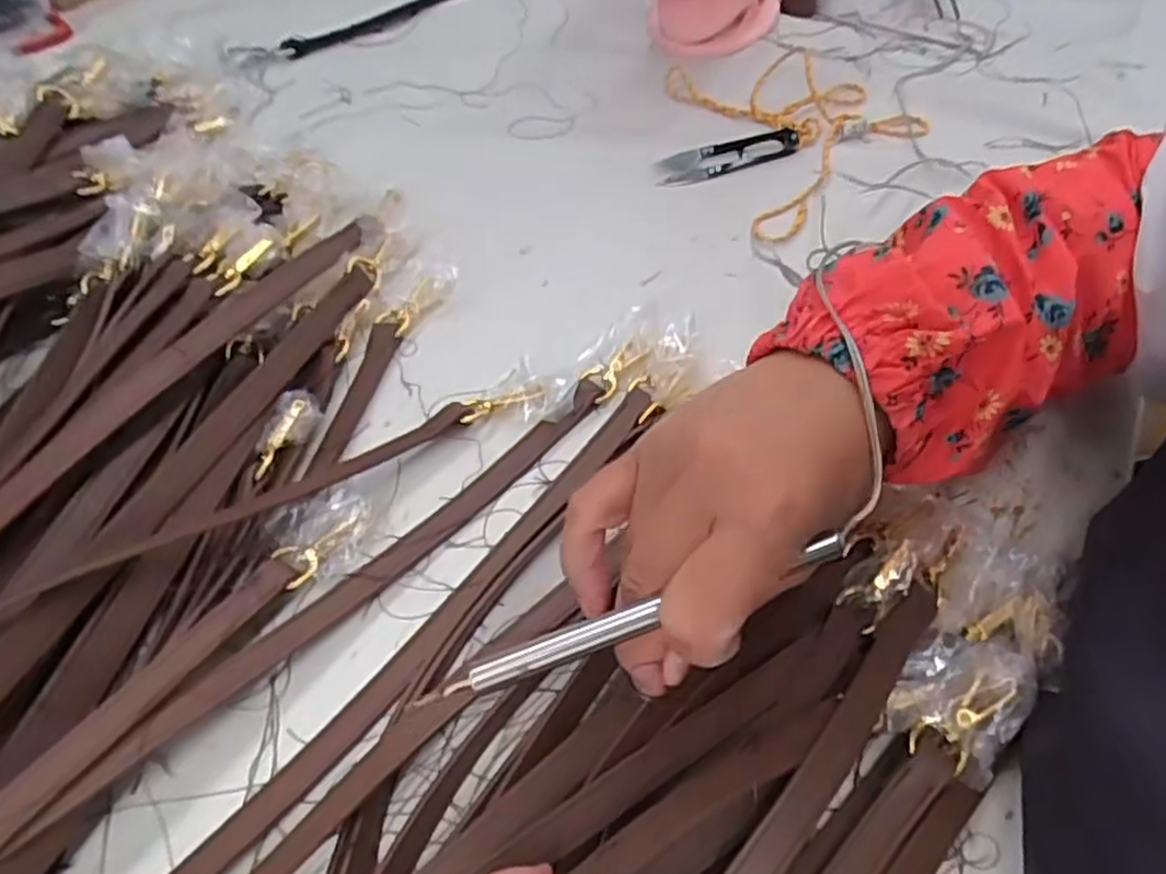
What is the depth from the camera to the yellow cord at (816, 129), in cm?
55.6
